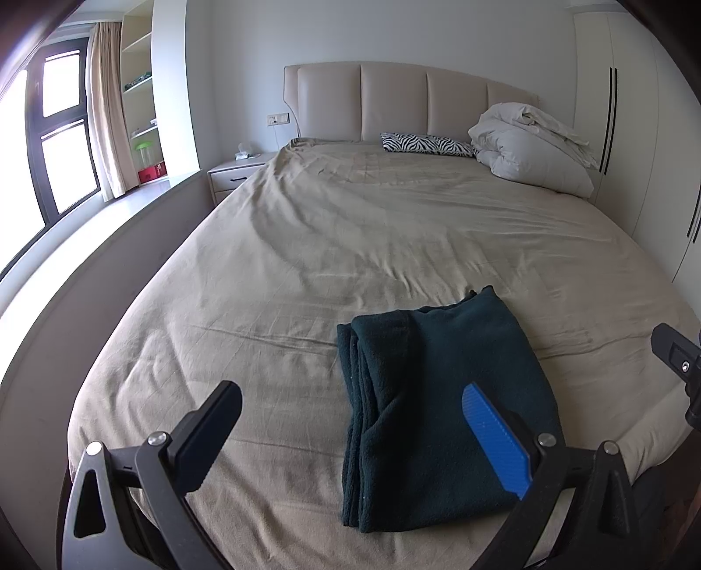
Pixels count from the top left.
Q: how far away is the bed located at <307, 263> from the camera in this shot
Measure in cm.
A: Maybe 49.9 cm.
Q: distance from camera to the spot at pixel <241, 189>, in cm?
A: Roughly 89.1 cm from the viewpoint.
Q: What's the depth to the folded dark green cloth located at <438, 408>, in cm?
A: 24.5 cm.
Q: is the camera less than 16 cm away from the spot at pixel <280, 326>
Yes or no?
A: no
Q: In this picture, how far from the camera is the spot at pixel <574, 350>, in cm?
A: Roughly 32.0 cm from the viewpoint.
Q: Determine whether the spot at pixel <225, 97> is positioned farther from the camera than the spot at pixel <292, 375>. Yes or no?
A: yes
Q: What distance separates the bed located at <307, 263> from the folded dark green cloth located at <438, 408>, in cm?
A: Roughly 35.4 cm.
